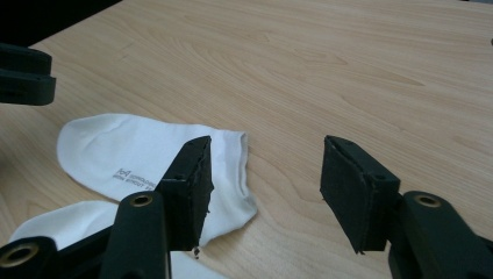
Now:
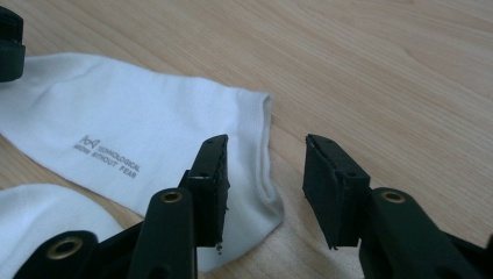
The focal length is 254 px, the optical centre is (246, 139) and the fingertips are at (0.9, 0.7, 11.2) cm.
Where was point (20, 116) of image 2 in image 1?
[75, 158]
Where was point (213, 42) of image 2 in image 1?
[207, 99]
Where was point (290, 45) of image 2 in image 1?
[261, 98]
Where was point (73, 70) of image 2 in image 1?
[110, 125]
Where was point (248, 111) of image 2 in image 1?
[231, 144]
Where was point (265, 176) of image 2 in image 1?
[242, 183]
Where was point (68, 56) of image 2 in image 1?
[105, 116]
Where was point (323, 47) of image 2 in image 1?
[285, 98]
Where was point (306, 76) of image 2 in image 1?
[273, 119]
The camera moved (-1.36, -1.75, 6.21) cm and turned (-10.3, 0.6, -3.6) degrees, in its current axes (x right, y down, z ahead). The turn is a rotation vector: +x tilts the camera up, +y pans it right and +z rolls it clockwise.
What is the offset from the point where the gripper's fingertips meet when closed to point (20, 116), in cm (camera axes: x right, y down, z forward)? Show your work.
Match in image 1: (75, 158)
Lens distortion: small
With the camera's turn undone = (75, 158) rotated by (10.3, -0.6, 3.6) degrees = (71, 101)
Parallax in x = 71 - 20 = 51 px
Pixels from centre = 71 - 246 = -175 px
Depth = (focal length · move right - pixels from centre · move ahead) / parallax = (254 · (-1.36) - (-175) · 6.21) / 51 = (-345.44 - (-1086.75)) / 51 = 741.31 / 51 = 14.5 cm
Right of the camera = (x - centre x) · depth / focal length = (20 - 246) · 14.5 / 254 = -12.9 cm
Down from the camera = (y - centre y) · depth / focal length = (116 - 139) · 14.5 / 254 = -1.3 cm
Offset = (right, down, depth) - fingertips = (-12.9, -1.3, 14.5) - (0.9, 0.7, 11.2) = (-13.8, -2.0, 3.3) cm
Between the fingers? no
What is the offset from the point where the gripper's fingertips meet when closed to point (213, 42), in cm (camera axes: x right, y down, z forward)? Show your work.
Match in image 1: (207, 99)
Lens distortion: small
With the camera's turn undone = (207, 99) rotated by (10.3, -0.6, 3.6) degrees = (207, 48)
Parallax in x = 207 - 213 = -6 px, too small to triangulate
Estimated depth ≈ 17.8 cm
Right of the camera = (x - centre x) · depth / focal length = (213 - 246) · 17.8 / 254 = -2.3 cm
Down from the camera = (y - centre y) · depth / focal length = (42 - 139) · 17.8 / 254 = -6.8 cm
Offset = (right, down, depth) - fingertips = (-2.3, -6.8, 17.8) - (0.9, 0.7, 11.2) = (-3.2, -7.5, 6.6) cm
Between the fingers? no
